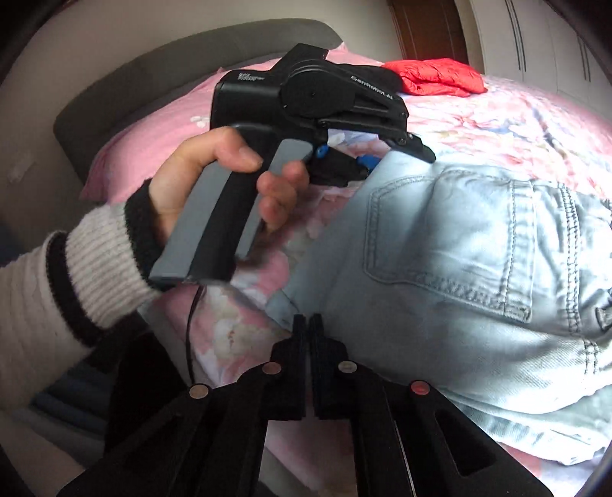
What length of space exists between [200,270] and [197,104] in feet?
2.020

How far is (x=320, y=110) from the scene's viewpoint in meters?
0.123

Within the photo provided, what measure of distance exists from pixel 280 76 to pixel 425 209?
119 millimetres

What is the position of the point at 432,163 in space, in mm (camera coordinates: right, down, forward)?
(102, -81, 159)

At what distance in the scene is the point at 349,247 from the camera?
0.434 feet

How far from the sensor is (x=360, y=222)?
0.453 ft

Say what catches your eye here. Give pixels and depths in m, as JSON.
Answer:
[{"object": "light denim pants", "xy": [459, 260], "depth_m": 0.102}]

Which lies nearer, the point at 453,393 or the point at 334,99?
the point at 453,393

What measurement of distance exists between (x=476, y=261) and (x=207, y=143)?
0.497 ft

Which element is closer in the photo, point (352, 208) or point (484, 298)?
point (484, 298)

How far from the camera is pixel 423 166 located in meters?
0.157

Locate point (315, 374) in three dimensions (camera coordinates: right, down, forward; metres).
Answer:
(0.004, 0.042, 0.081)

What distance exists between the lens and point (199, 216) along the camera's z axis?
0.329ft

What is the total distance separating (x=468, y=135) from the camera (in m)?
0.214

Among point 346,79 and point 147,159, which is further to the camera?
point 147,159

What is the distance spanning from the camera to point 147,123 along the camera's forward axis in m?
0.473

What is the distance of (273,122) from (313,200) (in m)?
0.075

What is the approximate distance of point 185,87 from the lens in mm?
615
